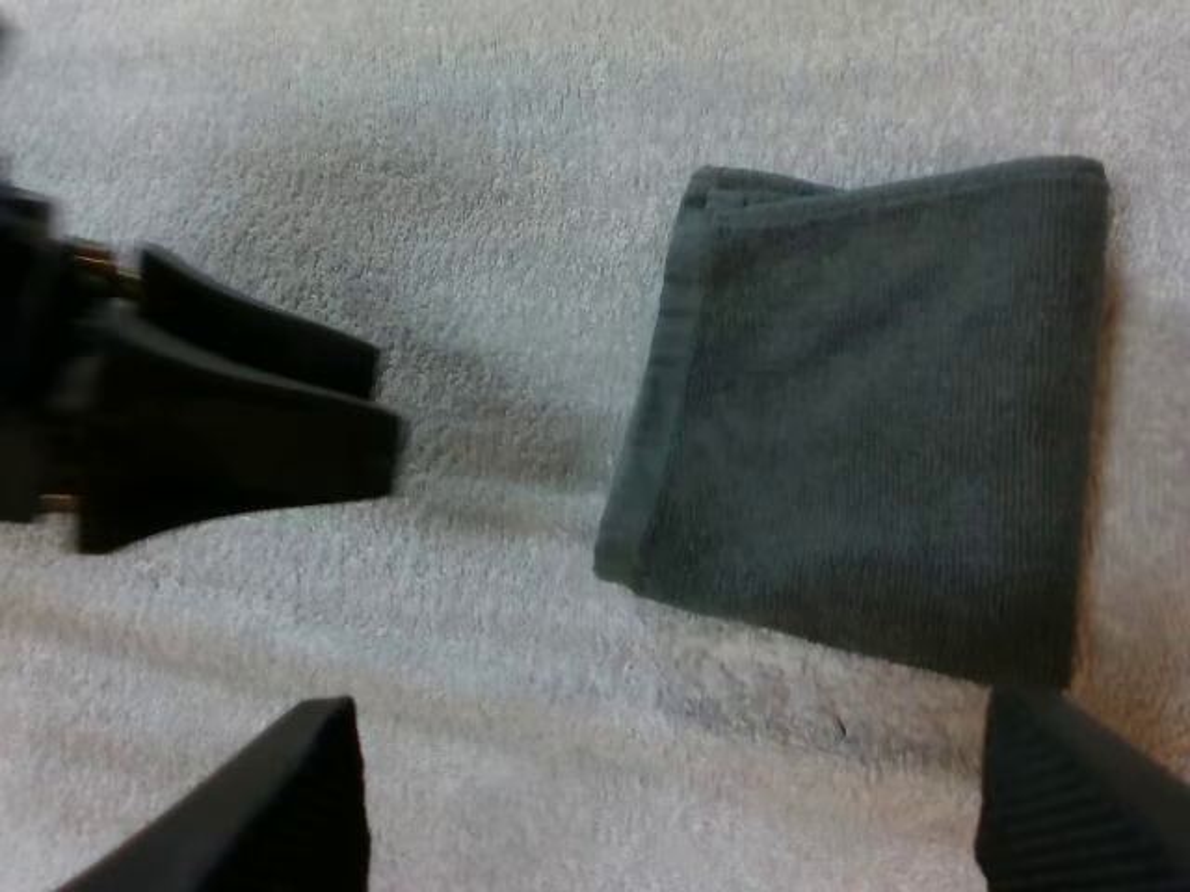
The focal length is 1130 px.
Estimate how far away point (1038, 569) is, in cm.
31.4
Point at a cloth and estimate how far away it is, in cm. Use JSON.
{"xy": [852, 472], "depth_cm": 33.8}
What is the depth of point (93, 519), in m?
0.262
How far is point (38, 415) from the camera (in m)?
0.250
